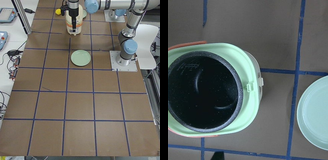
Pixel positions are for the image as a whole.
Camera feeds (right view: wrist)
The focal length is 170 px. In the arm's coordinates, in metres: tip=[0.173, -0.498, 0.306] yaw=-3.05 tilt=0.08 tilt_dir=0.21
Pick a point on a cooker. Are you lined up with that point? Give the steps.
Cooker: at (206, 93)
Going straight down, the gripper lands at: (278, 100)
Error right in the image ≈ -0.161 m
Error up in the image ≈ 0.031 m
Image right, in the arm's axes = (cos(yaw), sin(yaw)) = (cos(-3.05), sin(-3.05)) = (-0.996, -0.091)
Image up, in the arm's axes = (-sin(yaw), cos(yaw)) = (0.091, -0.996)
Move = error right · image right + error up · image up = -0.161 · (-0.996, -0.091) + 0.031 · (0.091, -0.996) = (0.163, -0.016) m
Goal = tip + move = (0.173, -0.498) + (0.163, -0.016) = (0.336, -0.514) m
Length of the move = √(0.163² + (-0.016)²) = 0.164 m
Lined up (within 0.02 m)? 0.164 ≥ 0.02, so no
